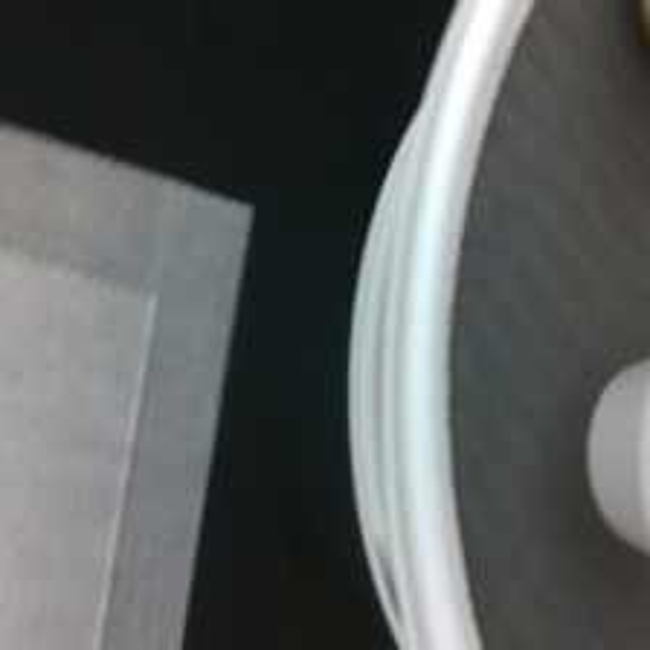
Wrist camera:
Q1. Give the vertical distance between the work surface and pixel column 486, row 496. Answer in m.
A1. 0.171 m

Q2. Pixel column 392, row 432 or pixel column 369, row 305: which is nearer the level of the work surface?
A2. Pixel column 369, row 305

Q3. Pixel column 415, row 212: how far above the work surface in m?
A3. 0.180 m

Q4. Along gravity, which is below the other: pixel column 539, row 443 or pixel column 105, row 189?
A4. Pixel column 105, row 189

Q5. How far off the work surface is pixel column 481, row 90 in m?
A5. 0.180 m

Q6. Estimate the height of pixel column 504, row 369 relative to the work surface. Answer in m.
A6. 0.171 m

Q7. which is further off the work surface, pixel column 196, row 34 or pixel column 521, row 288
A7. Pixel column 521, row 288

